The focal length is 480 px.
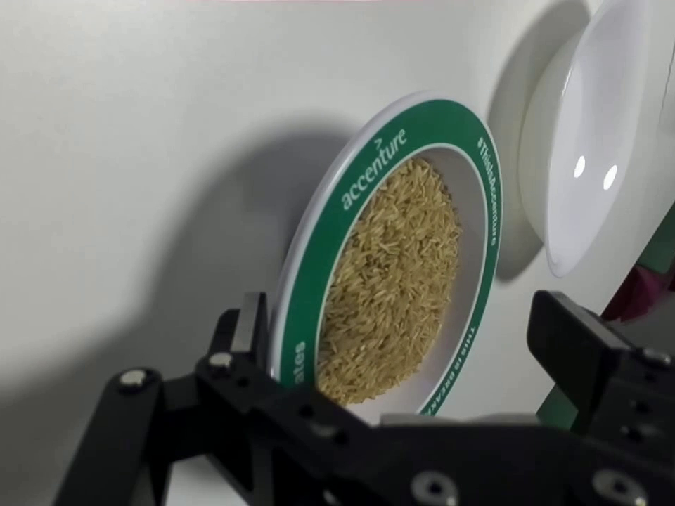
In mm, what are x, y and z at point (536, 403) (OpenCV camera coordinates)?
(241, 184, 609)

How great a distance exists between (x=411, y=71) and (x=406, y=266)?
105 mm

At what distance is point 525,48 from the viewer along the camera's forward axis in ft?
1.105

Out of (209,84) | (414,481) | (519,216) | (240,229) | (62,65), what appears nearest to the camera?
(414,481)

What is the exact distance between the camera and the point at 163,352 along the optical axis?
172 mm

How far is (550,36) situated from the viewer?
0.365m

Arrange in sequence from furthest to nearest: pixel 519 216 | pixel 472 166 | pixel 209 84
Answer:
1. pixel 519 216
2. pixel 472 166
3. pixel 209 84

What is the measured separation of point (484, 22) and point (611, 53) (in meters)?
0.196

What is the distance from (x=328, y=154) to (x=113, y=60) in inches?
3.92

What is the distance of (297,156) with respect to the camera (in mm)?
199

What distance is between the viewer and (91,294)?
0.479 ft

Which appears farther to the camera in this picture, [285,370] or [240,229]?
[240,229]

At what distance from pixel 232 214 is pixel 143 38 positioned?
6.7 centimetres

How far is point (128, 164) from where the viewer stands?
145 mm

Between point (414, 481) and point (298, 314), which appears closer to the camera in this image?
point (414, 481)

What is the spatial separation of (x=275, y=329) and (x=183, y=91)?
0.083 meters

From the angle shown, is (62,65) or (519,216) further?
(519,216)

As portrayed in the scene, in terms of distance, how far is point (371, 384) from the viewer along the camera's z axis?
0.713 ft

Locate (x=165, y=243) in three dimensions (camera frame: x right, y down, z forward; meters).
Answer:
(-0.059, -0.003, 0.162)

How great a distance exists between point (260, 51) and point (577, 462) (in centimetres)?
15.7

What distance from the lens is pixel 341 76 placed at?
0.208m

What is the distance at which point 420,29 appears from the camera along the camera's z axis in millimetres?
242

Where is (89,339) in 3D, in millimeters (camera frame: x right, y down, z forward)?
(-80, 28, 149)
